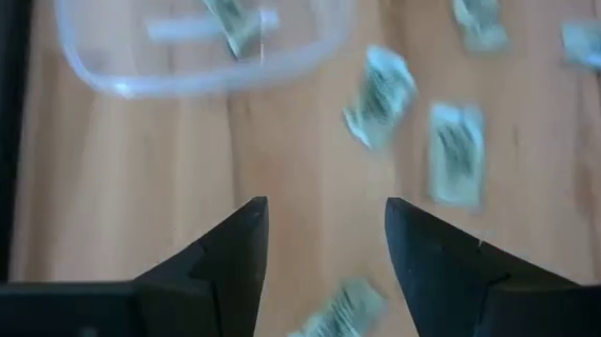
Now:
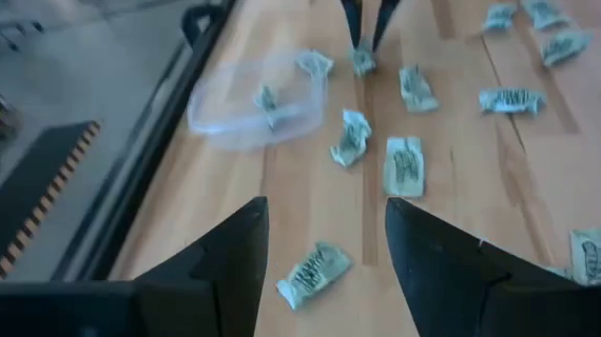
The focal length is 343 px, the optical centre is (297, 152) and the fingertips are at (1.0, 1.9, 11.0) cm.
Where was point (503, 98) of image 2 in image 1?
out of view
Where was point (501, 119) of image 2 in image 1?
[586, 75]
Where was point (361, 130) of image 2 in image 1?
[395, 84]
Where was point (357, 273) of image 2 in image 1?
[393, 314]
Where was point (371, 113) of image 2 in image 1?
[402, 38]
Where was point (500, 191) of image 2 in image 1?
[568, 196]
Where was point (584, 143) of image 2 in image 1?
out of view
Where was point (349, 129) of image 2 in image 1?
[374, 77]
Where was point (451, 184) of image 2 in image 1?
[511, 183]
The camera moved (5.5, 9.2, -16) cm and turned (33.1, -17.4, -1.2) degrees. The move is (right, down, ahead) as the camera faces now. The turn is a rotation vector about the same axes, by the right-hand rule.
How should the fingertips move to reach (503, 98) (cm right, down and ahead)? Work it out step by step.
Same point in image 1: out of view, so can't triangulate
Depth by eye ≈ 30.2 cm
Right of the camera ≈ 18.4 cm
Down from the camera ≈ -4.9 cm
Offset = (right, down, depth) - fingertips = (18.4, -4.9, 30.2) - (1.0, 1.9, 11.0) = (17.4, -6.8, 19.2) cm
Between the fingers? no
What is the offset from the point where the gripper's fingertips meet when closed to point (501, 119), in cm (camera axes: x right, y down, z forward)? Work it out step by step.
Same point in image 1: (586, 75)
Lens distortion: small
With the camera's turn undone = (586, 75) rotated by (-33.1, 17.4, 1.2) degrees = (861, 304)
Shift in x = 861 - 501 = 360 px
Pixels from centre = 861 - 297 = 564 px
Depth = (focal length · move right - pixels from centre · move ahead) / shift = (343 · 5.5 - 564 · (-16)) / 360 = (1886.5 - (-9024)) / 360 = 10910.5 / 360 = 30.3 cm
Right of the camera ≈ 18.2 cm
Down from the camera ≈ -3.0 cm
Offset = (right, down, depth) - fingertips = (18.2, -3.0, 30.3) - (1.0, 1.9, 11.0) = (17.2, -4.9, 19.3) cm
Between the fingers? no
